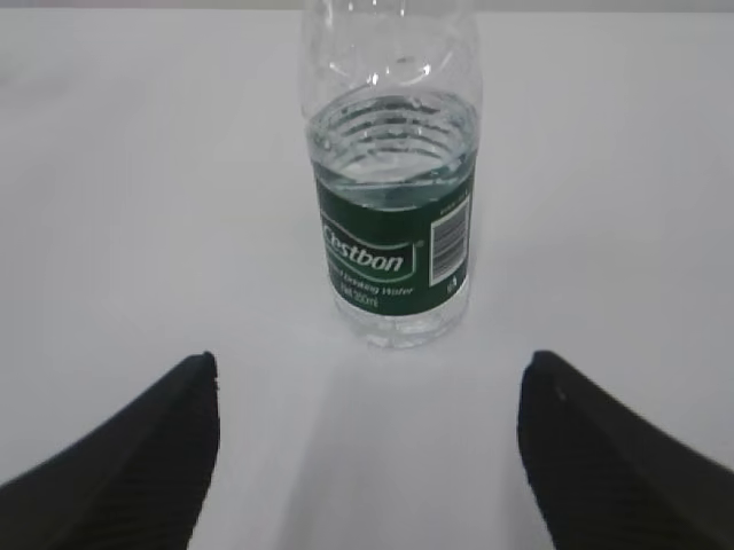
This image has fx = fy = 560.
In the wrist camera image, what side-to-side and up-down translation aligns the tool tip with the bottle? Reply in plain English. To aim the arm at the bottle, jog it 5 mm to the right and 17 mm up.
